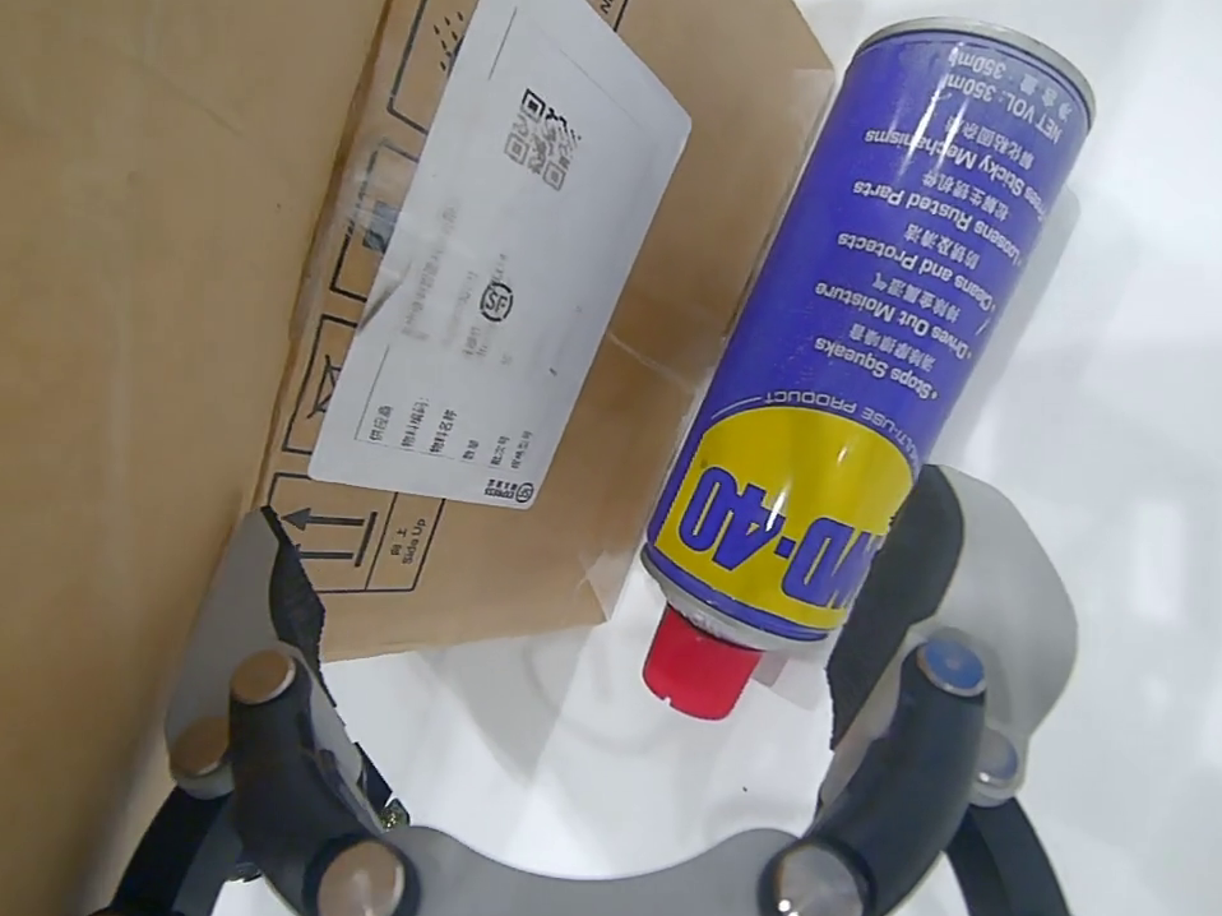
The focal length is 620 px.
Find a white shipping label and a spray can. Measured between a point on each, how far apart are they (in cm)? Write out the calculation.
White shipping label: at (508, 278), depth ≈ 16.5 cm
Spray can: at (865, 305), depth ≈ 15.3 cm
Offset in the image plane ≈ 9.2 cm
Depth offset = 16.5 - 15.3 = 1.2 cm
Total distance = √(offset in the image plane² + depth offset²) = √(9.2² + 1.2²) = 9.3 cm
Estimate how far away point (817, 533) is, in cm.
16.7
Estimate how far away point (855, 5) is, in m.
0.23
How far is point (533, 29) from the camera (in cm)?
13.9
